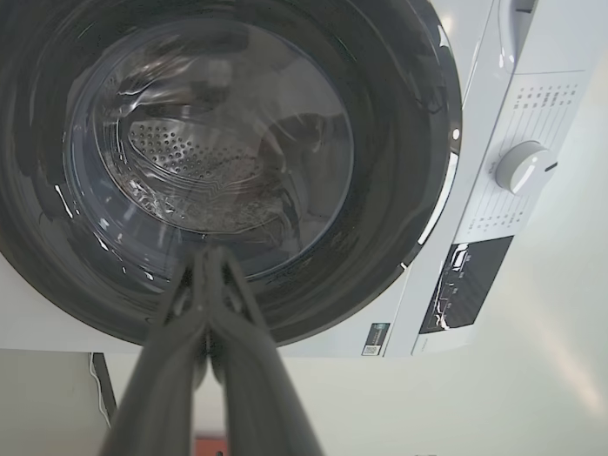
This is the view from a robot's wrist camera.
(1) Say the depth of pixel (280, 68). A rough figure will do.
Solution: 40 cm
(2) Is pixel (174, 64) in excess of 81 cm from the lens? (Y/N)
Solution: N
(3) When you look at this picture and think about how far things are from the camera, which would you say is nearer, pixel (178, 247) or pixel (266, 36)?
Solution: pixel (266, 36)
